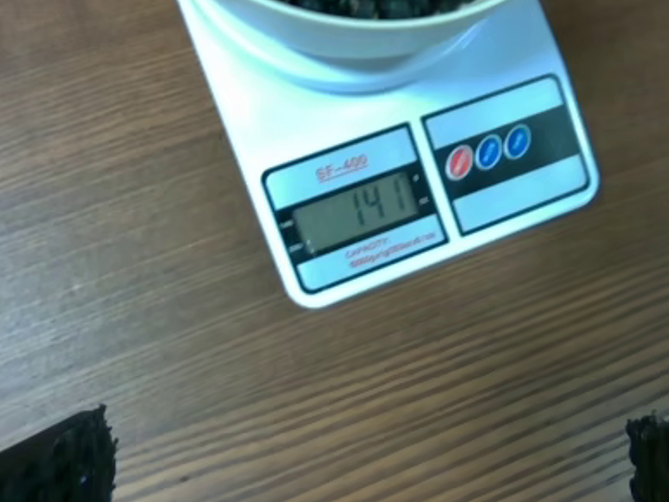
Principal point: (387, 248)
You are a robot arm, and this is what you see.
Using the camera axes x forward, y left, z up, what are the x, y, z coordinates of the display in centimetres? (23.8, 1.8, 1.3)
